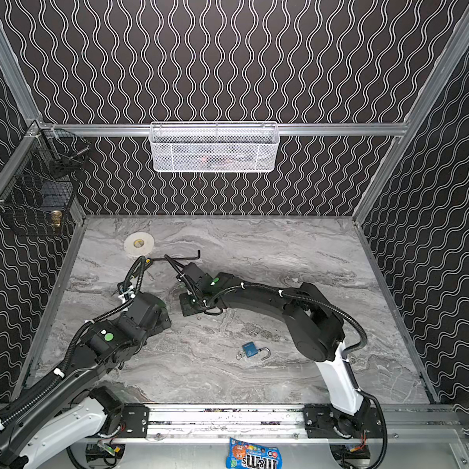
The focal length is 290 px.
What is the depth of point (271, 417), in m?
0.773
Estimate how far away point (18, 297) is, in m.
0.859
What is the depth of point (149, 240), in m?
1.143
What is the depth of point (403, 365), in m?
0.851
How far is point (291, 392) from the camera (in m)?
0.806
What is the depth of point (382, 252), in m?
1.098
